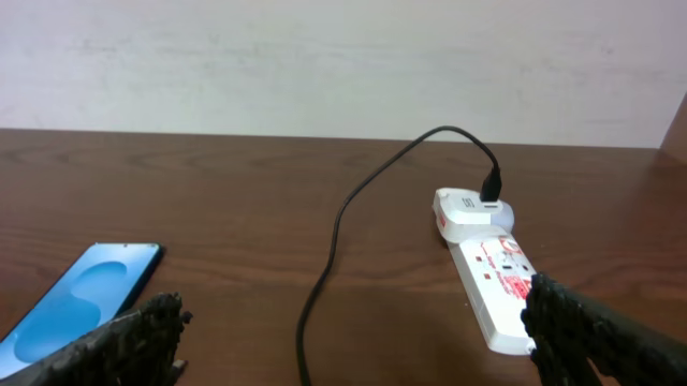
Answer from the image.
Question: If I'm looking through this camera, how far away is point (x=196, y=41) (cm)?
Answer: Roughly 54.1 cm.

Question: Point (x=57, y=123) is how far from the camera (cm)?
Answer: Roughly 61.7 cm.

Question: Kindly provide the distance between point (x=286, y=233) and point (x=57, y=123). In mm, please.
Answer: Roughly 528 mm.

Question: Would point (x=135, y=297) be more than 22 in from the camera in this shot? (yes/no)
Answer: No.

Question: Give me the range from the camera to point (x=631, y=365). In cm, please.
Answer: Roughly 6.1 cm.

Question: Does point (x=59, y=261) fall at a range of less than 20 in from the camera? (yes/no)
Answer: Yes.

